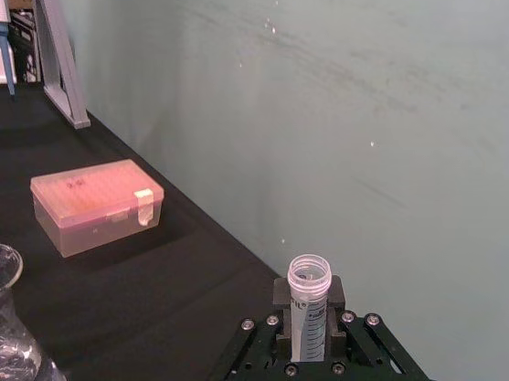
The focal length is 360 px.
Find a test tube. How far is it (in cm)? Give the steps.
Position in the image: (309, 270)
Edge pixels: (291, 307), (325, 307)
Size in the image = 325 - 291 = 34 px
Real size: about 1.4 cm
Distance from the camera = focal length * real size / size in the image = 360 * 1.4 / 34 = 14.8 cm
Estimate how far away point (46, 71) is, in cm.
65.5
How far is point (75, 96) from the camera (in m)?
0.584
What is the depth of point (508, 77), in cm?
53.7
